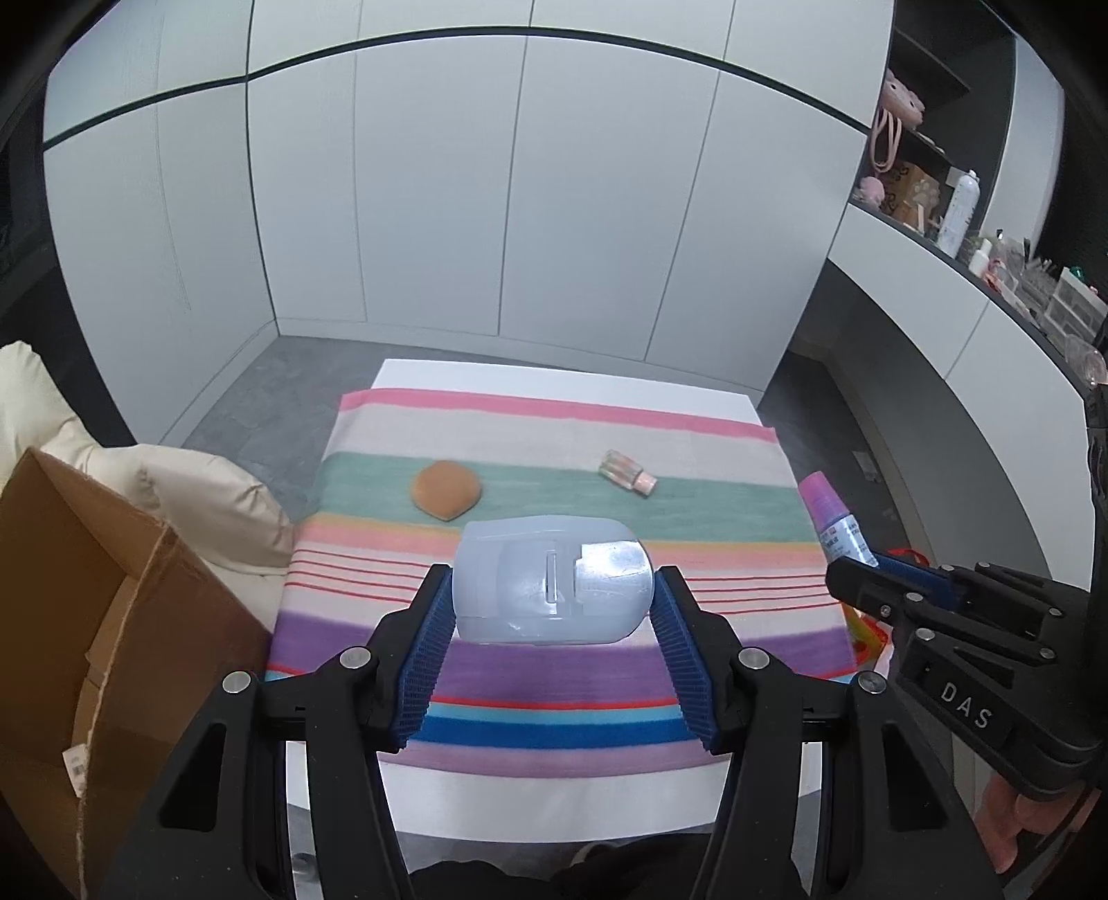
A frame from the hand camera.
> How broad is the brown sponge?
A) 12.3 centimetres B) 6.7 centimetres C) 2.0 centimetres D) 3.6 centimetres
B)
> Can you tell how far the pale blue plastic case is from the camera?
A) 23.5 centimetres B) 10.9 centimetres C) 16.0 centimetres
B)
> Can you tell me whether the striped cloth or the pink cap is closer to the camera?
A) the striped cloth B) the pink cap
A)
> Camera-to-cream jacket range?
A) 18.5 centimetres B) 31.4 centimetres C) 10.9 centimetres D) 53.4 centimetres
B)
